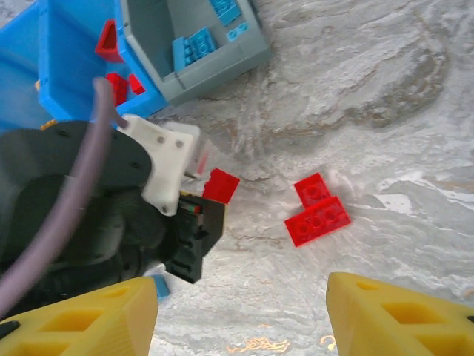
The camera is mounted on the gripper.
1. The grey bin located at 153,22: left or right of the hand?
left
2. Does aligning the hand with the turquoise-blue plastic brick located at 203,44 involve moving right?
no
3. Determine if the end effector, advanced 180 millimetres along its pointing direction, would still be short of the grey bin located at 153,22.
yes
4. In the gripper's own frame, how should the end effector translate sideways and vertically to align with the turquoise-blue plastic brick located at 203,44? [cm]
5 to the left, then 7 up
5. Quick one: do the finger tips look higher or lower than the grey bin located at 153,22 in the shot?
lower
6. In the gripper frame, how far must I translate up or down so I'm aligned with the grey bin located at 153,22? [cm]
10 up
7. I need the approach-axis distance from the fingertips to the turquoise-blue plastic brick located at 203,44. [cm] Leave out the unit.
39
